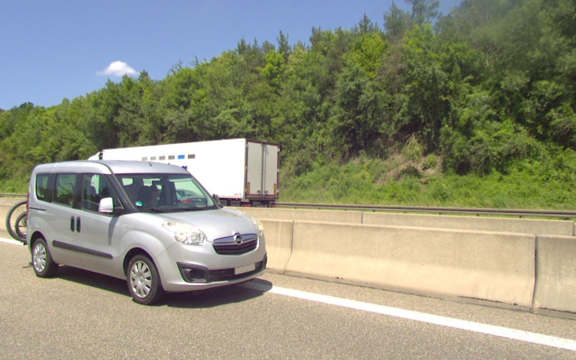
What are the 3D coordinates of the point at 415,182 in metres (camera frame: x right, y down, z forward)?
(9.20, 0.13, 34.98)

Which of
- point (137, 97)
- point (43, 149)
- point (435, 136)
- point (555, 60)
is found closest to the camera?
point (555, 60)

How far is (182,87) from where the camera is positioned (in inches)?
2193

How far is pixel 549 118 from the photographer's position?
32.0 meters

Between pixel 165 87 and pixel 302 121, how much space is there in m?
32.1

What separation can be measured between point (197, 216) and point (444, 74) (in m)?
32.2

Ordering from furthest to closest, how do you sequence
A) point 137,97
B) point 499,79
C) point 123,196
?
point 137,97
point 499,79
point 123,196

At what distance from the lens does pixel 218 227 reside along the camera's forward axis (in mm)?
6161

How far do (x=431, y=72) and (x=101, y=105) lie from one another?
1943 inches

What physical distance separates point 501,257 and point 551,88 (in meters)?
29.5

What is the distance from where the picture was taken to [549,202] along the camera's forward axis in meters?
26.8

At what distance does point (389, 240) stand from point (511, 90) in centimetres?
3092

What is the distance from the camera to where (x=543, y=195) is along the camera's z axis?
2876 cm

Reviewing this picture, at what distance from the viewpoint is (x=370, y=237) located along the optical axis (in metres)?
6.79

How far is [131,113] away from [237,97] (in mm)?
20184

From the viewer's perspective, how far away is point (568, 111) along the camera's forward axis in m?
30.1

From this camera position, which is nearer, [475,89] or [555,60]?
[555,60]

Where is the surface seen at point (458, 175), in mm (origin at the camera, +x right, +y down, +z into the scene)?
(11894, -303, 33972)

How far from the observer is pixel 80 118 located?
2734 inches

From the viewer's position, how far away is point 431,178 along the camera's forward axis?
34478 millimetres

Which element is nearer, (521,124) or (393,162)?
(521,124)

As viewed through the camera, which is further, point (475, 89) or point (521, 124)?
point (475, 89)

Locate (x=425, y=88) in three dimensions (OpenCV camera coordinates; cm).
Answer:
(1046, -681, 3678)
